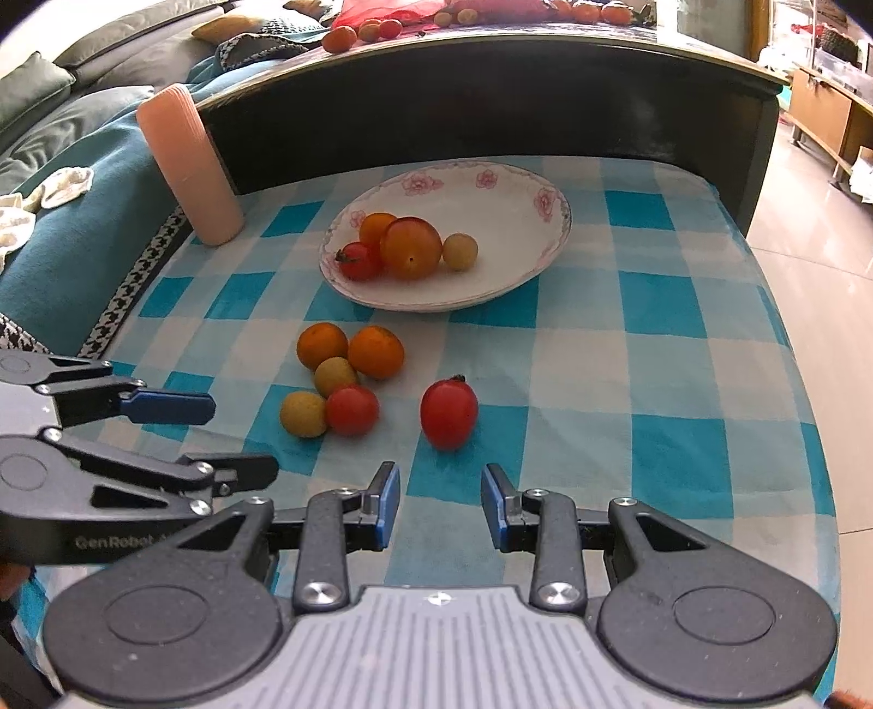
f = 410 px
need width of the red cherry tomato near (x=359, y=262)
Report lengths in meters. Something like 0.028m.
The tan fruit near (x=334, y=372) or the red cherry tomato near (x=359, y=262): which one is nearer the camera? It's the tan fruit.
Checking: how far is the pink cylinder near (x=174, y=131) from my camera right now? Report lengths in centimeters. 27.1cm from the camera.
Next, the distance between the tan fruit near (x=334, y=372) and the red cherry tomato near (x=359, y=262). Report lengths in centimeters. My estimate is 8.4cm.
